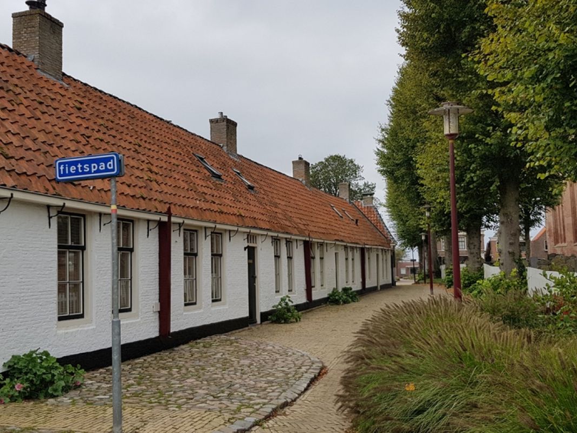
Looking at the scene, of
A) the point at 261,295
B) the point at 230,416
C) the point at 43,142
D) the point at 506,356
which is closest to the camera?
the point at 506,356

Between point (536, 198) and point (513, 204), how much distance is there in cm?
685

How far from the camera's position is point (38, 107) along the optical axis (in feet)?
33.9

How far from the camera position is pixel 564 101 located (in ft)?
33.4

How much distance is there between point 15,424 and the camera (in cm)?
625

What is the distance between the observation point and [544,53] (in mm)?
10345

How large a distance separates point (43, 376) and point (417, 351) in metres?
4.96

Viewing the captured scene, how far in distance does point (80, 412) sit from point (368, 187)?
72.5 metres

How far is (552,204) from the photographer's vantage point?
1100 inches

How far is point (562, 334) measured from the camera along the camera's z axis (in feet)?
22.8

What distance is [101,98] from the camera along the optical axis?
1373 centimetres

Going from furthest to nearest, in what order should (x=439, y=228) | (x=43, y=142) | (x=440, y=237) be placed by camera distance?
(x=440, y=237), (x=439, y=228), (x=43, y=142)

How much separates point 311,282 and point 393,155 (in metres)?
11.5

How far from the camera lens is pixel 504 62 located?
38.3 ft

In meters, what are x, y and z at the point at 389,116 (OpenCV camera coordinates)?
(6.05, -5.97, 35.48)

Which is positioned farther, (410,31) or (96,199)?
(410,31)

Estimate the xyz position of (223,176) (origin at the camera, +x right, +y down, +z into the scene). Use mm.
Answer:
(-1919, -1165, 17331)

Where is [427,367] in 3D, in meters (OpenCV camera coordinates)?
(1.26, 1.38, 5.41)

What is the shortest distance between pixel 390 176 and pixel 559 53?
22522 millimetres

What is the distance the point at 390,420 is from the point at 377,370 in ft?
2.86

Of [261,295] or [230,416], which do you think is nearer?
[230,416]

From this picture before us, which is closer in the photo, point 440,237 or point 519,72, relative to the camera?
point 519,72

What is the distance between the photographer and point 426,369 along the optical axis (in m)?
5.41
